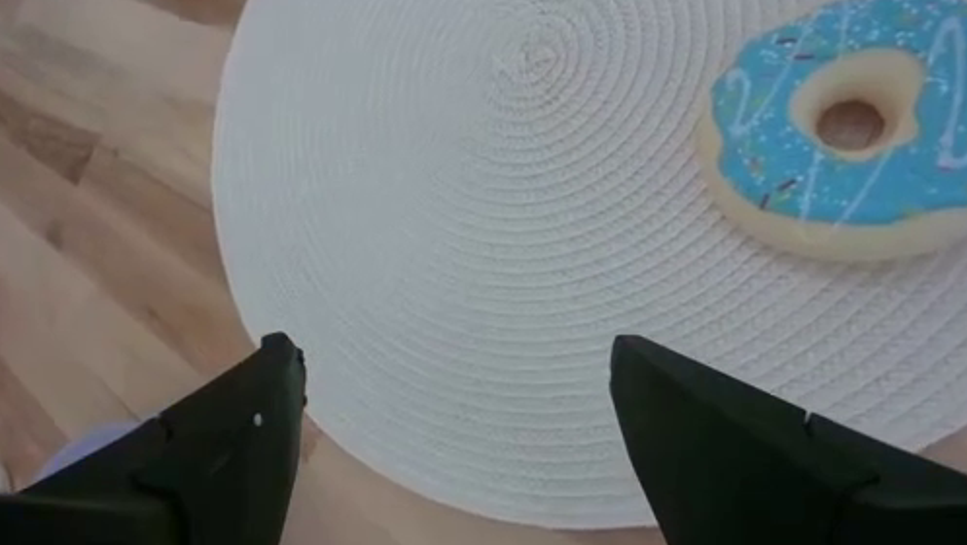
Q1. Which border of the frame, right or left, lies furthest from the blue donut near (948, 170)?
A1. left

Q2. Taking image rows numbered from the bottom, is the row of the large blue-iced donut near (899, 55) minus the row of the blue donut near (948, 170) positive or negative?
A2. positive

